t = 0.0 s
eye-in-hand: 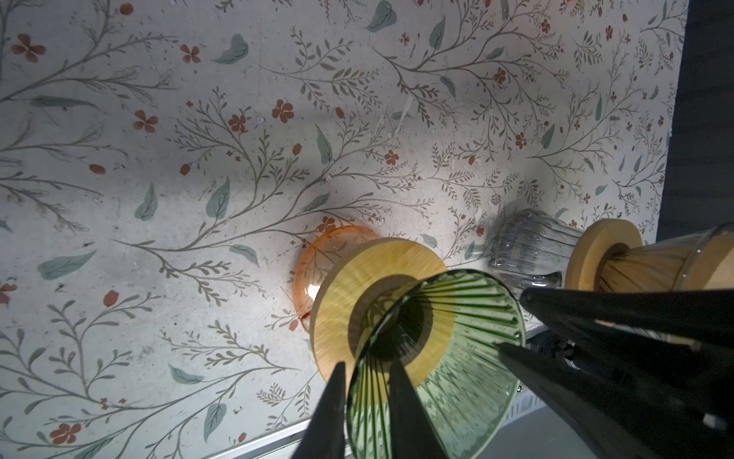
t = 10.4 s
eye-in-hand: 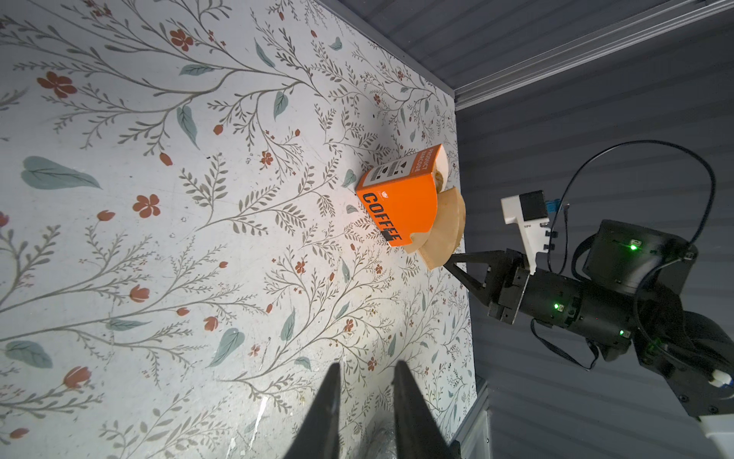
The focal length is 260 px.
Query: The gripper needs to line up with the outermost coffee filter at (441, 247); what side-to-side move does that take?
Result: 0.106 metres to the right
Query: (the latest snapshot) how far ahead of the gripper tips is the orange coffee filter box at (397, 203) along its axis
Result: 0.254 metres
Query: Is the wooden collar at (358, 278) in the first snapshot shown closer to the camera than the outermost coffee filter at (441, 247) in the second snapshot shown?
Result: yes
